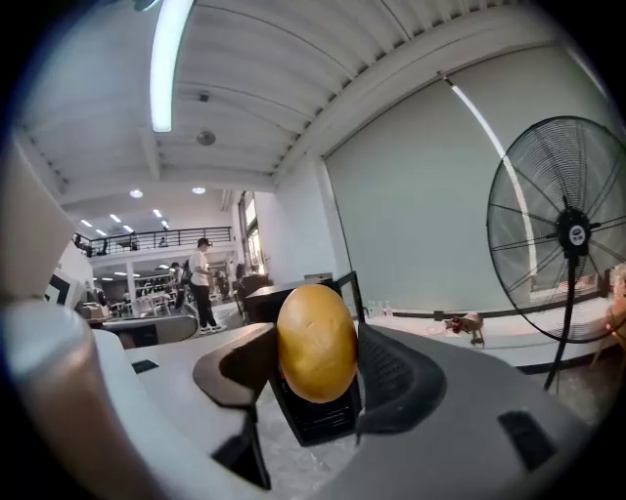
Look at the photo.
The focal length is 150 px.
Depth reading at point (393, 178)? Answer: 1.32 metres
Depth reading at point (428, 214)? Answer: 1.12 metres
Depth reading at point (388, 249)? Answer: 1.48 metres
